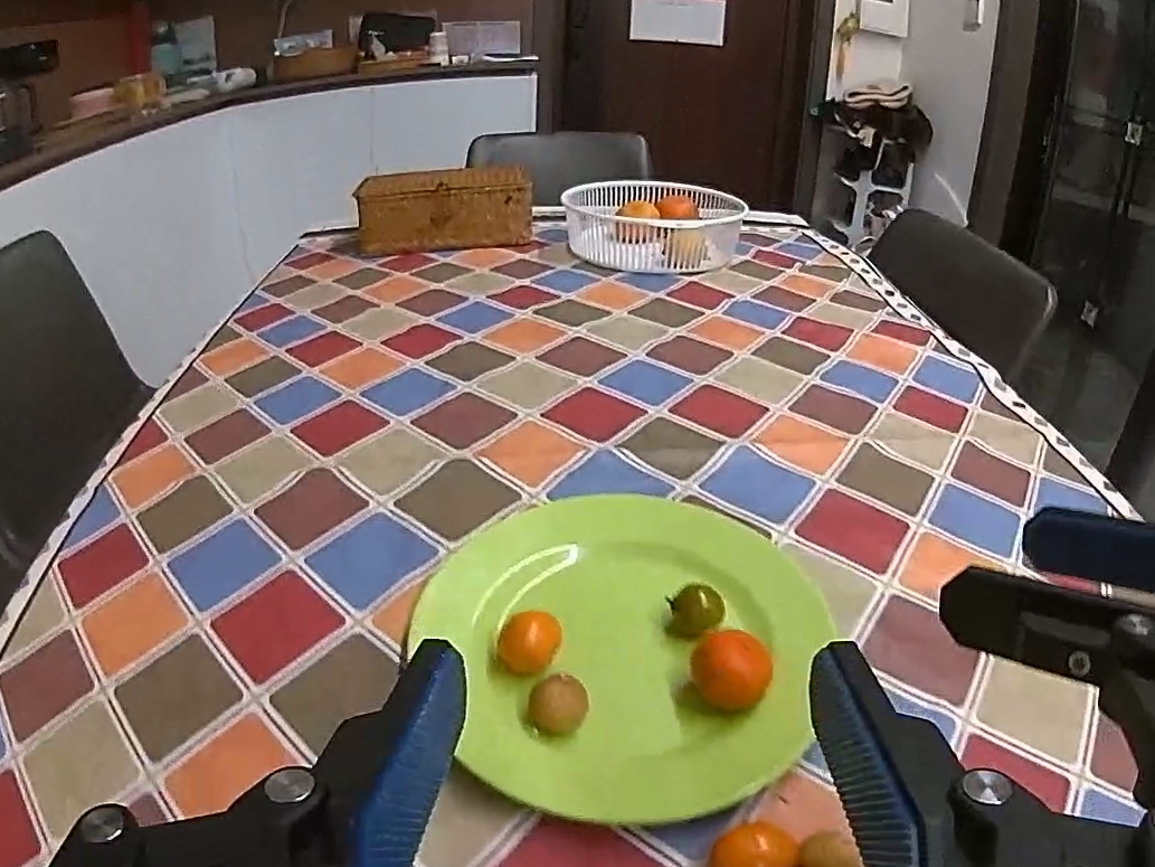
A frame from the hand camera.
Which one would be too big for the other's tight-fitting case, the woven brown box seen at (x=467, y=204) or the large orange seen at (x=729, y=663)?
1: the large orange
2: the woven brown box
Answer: 2: the woven brown box
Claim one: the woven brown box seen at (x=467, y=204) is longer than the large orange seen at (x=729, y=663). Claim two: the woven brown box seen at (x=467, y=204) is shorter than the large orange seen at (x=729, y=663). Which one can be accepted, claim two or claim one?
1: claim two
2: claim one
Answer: 2: claim one
